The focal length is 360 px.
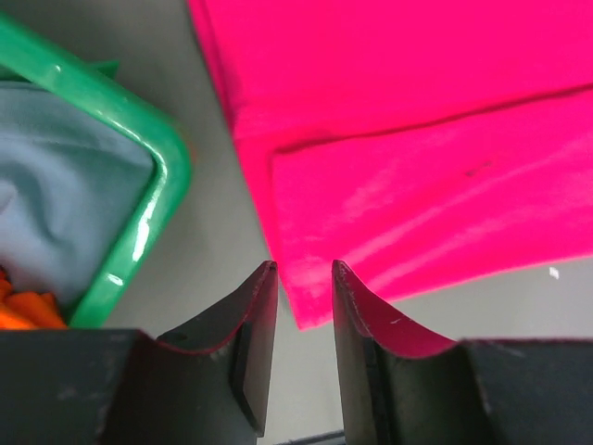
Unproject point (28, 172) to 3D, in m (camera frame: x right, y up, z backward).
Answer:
(-0.114, 0.021, -0.150)

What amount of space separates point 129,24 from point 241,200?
0.10 m

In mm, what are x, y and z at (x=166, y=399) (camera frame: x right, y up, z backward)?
(-16, -20, -41)

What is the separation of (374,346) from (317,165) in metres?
0.14

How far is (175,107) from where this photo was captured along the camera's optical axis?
0.17 m

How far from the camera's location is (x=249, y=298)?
10.1 centimetres

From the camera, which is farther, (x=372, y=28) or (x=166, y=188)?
(x=372, y=28)

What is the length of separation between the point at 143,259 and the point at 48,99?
8.2cm

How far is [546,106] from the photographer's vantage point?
18.8cm

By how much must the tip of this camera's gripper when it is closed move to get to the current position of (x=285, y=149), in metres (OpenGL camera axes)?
(-0.009, 0.057, -0.037)

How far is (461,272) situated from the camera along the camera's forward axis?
0.23 m

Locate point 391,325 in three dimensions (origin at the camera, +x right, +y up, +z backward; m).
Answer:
(0.020, -0.023, -0.081)

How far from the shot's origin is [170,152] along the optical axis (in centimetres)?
12.1

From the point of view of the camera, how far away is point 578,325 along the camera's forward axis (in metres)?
0.27

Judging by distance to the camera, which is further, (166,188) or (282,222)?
(282,222)

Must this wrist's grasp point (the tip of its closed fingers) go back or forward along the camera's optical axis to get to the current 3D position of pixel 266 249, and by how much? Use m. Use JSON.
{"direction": "forward", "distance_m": 0.064}

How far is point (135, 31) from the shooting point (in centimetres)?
15.7

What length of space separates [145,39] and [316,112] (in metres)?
0.08

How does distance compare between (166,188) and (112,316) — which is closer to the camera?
(166,188)

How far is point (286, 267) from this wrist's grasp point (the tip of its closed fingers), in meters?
0.07

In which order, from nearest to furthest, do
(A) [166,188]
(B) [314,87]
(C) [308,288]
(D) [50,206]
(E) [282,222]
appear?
(A) [166,188]
(D) [50,206]
(B) [314,87]
(E) [282,222]
(C) [308,288]

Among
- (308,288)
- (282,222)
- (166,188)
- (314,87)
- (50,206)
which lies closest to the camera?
(166,188)

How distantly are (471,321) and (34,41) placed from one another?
0.28m

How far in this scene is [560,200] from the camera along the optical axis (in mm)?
215

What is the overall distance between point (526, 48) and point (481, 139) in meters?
0.05

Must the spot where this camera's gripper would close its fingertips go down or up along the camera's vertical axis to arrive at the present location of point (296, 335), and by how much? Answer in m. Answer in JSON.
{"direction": "down", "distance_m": 0.057}

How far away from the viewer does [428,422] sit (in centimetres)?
4.0
